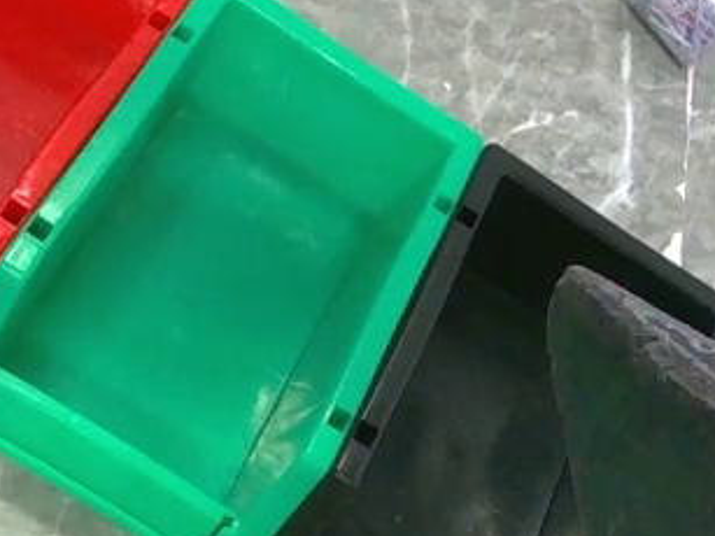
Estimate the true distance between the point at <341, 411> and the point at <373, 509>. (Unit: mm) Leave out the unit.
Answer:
92
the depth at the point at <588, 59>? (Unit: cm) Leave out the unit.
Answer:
51.9
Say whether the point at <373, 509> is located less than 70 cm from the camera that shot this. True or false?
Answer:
true
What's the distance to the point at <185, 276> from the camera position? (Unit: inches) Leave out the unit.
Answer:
15.9
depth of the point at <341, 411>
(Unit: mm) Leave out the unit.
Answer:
328
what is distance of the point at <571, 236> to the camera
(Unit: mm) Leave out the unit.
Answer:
395
